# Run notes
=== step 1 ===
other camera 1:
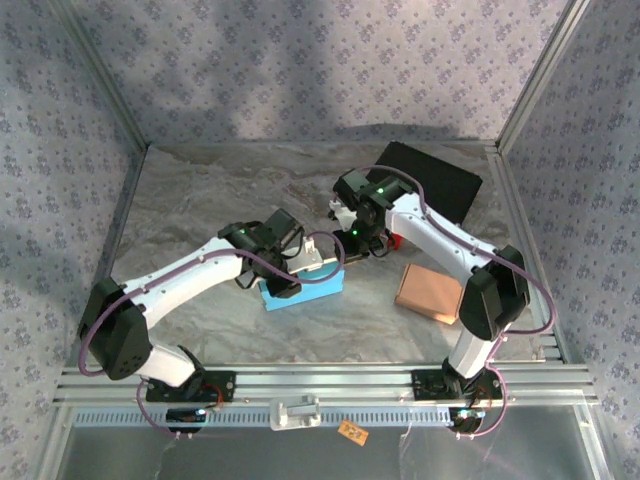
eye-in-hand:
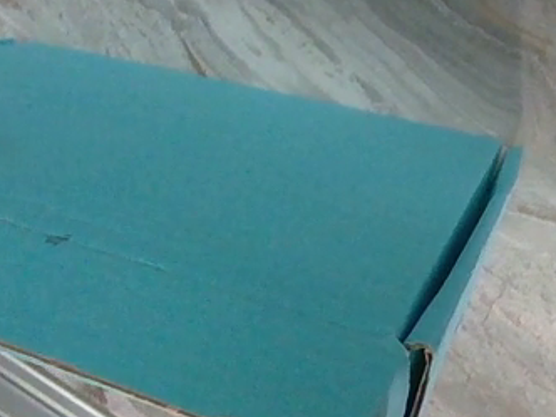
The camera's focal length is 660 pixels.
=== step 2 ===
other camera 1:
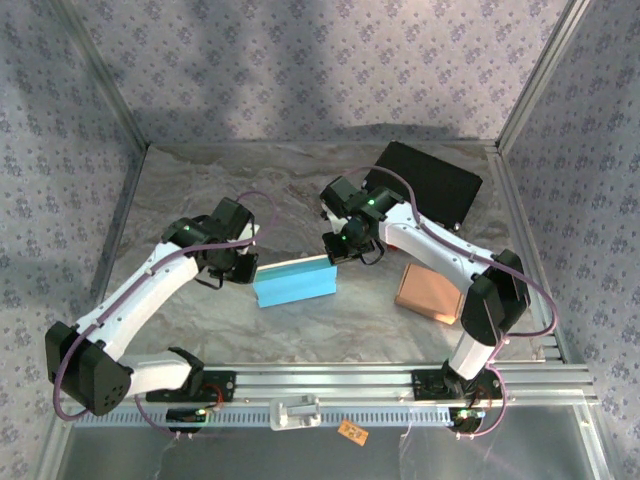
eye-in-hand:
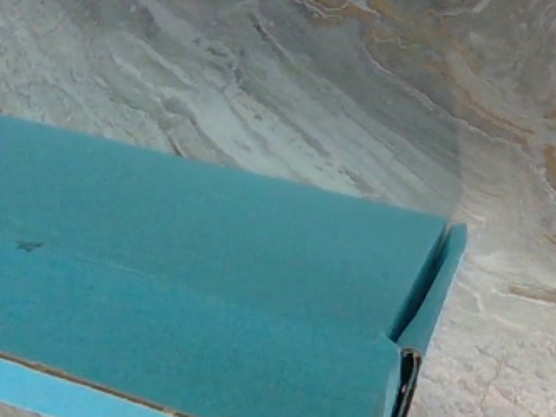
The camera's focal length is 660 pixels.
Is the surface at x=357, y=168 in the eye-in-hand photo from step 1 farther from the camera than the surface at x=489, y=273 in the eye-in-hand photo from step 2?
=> No
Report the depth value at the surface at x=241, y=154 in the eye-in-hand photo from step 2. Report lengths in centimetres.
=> Approx. 24.2 cm
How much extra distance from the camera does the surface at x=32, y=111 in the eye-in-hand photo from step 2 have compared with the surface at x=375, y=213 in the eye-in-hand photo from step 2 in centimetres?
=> Approx. 5.4 cm
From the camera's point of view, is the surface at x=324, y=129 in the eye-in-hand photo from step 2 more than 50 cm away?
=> No
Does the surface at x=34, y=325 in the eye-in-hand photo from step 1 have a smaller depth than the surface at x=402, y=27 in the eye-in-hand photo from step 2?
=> Yes
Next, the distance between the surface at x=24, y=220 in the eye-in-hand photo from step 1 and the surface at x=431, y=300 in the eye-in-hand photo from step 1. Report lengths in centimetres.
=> Approx. 7.5 cm
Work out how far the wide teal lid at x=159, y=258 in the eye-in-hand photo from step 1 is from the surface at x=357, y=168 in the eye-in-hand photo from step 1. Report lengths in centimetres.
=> Approx. 6.7 cm
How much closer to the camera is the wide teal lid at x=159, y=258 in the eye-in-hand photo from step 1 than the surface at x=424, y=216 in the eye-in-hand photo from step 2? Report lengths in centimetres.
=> 10.3 cm
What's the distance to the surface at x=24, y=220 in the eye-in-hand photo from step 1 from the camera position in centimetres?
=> Approx. 12.5 cm
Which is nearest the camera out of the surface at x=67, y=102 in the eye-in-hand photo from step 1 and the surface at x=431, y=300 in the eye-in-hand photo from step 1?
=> The surface at x=431, y=300 in the eye-in-hand photo from step 1
